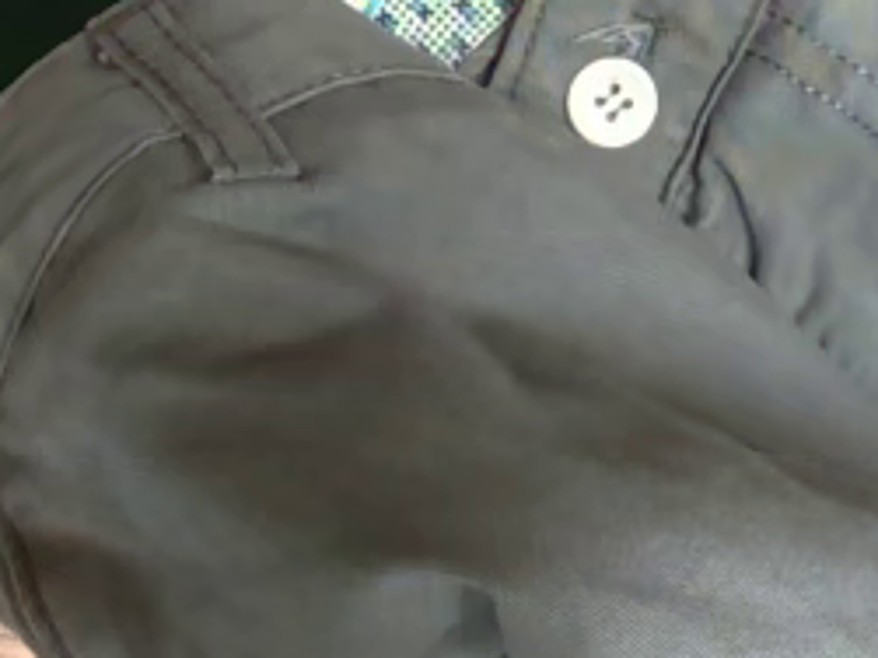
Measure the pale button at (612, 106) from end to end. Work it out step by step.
Physical span ≈ 1.5 cm
Edge pixels: (612, 57), (612, 145)
Apparent span = 145 - 57 = 88 px
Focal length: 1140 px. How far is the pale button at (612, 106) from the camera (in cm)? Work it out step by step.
Depth = focal length × physical span / apparent span = 1140 × 1.5 / 88 = 19.4 cm
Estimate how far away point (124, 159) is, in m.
0.142
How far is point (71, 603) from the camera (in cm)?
13.5
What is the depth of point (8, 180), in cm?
15.2
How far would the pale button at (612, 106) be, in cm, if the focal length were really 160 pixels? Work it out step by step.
Depth = focal length × physical span / apparent span = 160 × 1.5 / 88 = 2.7 cm
